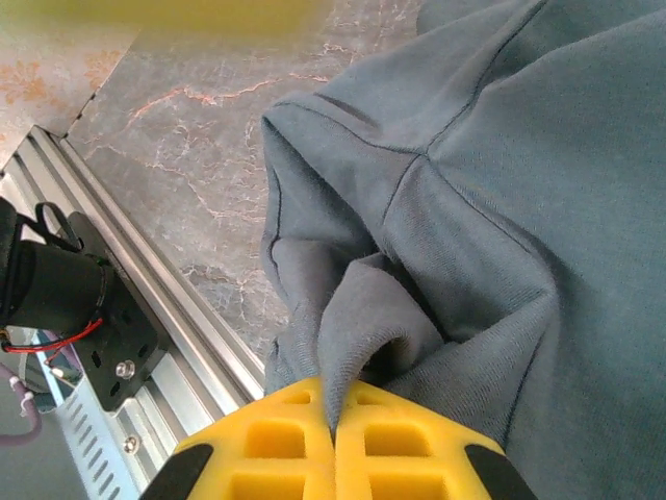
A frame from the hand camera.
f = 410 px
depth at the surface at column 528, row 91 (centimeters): 10.9
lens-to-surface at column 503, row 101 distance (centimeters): 11.4
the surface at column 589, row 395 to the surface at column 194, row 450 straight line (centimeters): 9.8
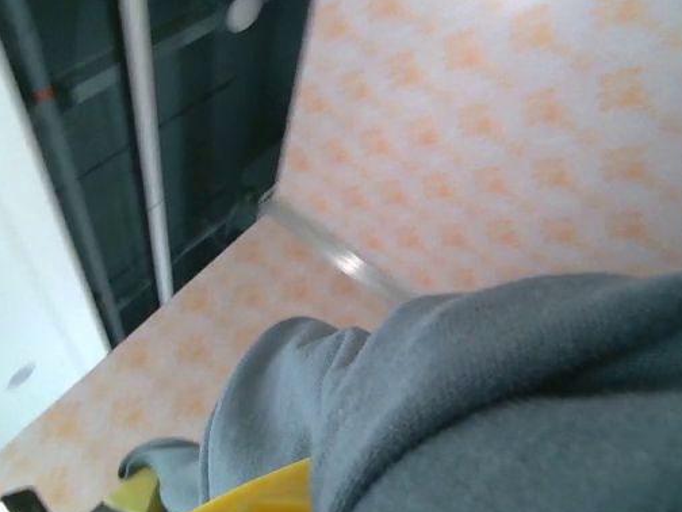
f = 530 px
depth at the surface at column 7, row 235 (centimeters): 214.1
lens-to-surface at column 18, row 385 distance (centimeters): 270.3
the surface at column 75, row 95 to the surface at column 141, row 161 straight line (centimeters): 41.7
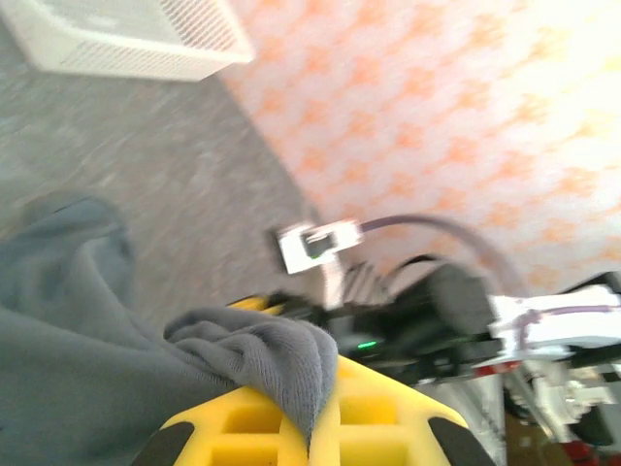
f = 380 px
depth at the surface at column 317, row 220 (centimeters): 76.3
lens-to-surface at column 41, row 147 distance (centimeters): 40.9
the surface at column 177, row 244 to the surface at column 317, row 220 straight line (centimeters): 33.7
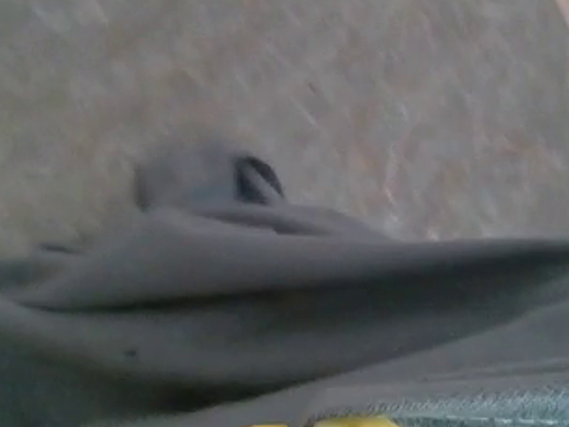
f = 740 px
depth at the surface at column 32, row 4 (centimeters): 39.1
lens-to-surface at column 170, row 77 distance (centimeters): 43.3
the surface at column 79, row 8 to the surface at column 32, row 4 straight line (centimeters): 2.7
